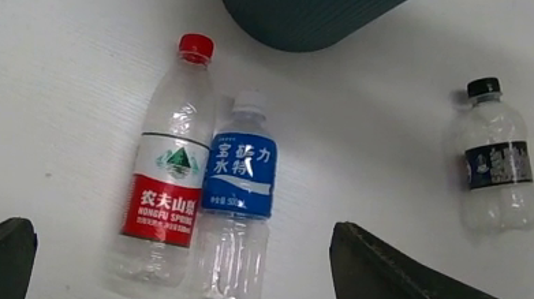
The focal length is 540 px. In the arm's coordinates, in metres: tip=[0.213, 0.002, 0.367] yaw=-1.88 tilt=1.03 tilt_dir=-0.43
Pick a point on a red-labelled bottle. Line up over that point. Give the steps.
Red-labelled bottle: pixel (152, 245)
Spot straight below the gripper: (121, 240)
Offset right in the picture ≈ 0.025 m
Offset up in the picture ≈ -0.003 m
Picture right, in the arm's axes = (cos(yaw), sin(yaw)) = (cos(-1.88), sin(-1.88)) = (-0.304, -0.953)
Picture up, in the arm's axes = (-sin(yaw), cos(yaw)) = (0.953, -0.304)
Move = offset right × picture right + offset up × picture up = 0.025 × (-0.304, -0.953) + (-0.003) × (0.953, -0.304) = (-0.010, -0.023) m
New position = tip + move = (0.213, 0.002) + (-0.010, -0.023) = (0.203, -0.021) m
Distance to move = √((-0.010)² + (-0.023)²) = 0.025 m
Lined up already (within 0.02 m)? 0.025 ≥ 0.02, so no
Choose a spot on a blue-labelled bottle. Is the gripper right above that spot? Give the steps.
Blue-labelled bottle: pixel (228, 251)
Spot straight below the gripper: (121, 240)
Offset right in the picture ≈ 0.103 m
Offset up in the picture ≈ -0.009 m
Picture right, in the arm's axes = (cos(yaw), sin(yaw)) = (cos(-1.88), sin(-1.88)) = (-0.304, -0.953)
Picture up, in the arm's axes = (-sin(yaw), cos(yaw)) = (0.953, -0.304)
Move = offset right × picture right + offset up × picture up = 0.103 × (-0.304, -0.953) + (-0.009) × (0.953, -0.304) = (-0.040, -0.095) m
New position = tip + move = (0.213, 0.002) + (-0.040, -0.095) = (0.173, -0.093) m
Distance to move = √((-0.040)² + (-0.095)²) = 0.103 m
Lined up (within 0.02 m)? 0.103 ≥ 0.02, so no
